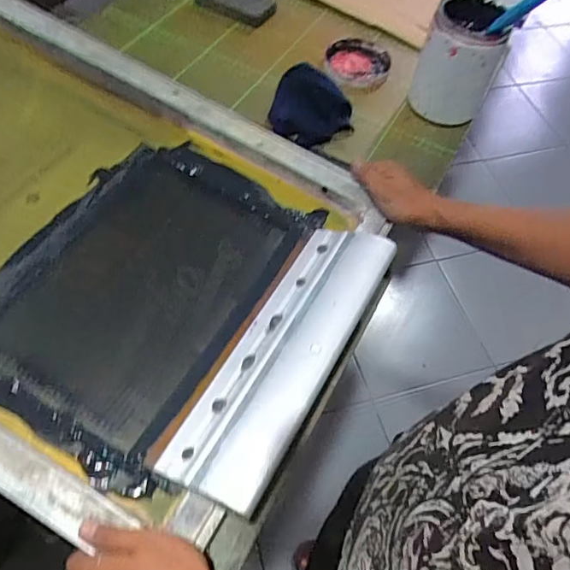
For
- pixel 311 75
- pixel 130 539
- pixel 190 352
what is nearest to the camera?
pixel 130 539

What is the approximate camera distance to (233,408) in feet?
1.522

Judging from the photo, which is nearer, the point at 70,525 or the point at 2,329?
the point at 70,525

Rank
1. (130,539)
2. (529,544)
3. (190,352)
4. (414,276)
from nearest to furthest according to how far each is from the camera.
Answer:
(529,544), (130,539), (190,352), (414,276)

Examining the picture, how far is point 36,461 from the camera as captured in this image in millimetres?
441

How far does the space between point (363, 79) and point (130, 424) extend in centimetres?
58.9

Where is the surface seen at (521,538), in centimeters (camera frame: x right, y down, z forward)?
(10.2, 11.0, 22.9)

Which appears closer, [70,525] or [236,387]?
[70,525]

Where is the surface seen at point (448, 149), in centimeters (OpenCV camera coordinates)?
(22.9, -19.0, 73.5)

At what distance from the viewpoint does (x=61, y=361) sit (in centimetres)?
50.8

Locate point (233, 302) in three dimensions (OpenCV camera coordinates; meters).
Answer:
(-0.053, 0.018, 0.557)

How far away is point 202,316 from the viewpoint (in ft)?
1.805

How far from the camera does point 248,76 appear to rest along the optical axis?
87.5cm

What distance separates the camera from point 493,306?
6.091 ft

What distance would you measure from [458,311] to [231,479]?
1554 millimetres

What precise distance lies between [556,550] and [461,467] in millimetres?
87

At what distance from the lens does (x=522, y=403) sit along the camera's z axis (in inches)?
11.87

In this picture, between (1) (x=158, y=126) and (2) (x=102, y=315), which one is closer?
(2) (x=102, y=315)

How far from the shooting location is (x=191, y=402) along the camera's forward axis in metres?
0.481

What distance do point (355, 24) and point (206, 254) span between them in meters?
0.524

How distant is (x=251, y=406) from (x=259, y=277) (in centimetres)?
16.6

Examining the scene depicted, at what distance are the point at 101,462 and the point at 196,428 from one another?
88 millimetres

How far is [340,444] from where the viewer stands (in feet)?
4.582
